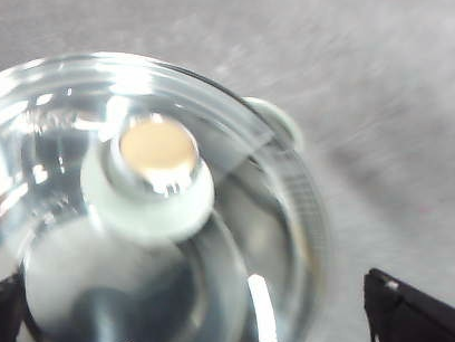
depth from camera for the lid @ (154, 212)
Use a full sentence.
The range from the camera to the lid @ (154, 212) is 0.255 metres.
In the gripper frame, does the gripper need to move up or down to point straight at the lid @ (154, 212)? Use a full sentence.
For pointing at the lid @ (154, 212), the required vertical shift in gripper coordinates is down.
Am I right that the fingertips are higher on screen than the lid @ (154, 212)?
No.
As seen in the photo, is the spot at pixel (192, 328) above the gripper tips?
No.
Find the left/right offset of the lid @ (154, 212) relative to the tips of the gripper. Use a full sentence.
The TCP must translate sideways to align with the lid @ (154, 212), by 0.021 metres left.
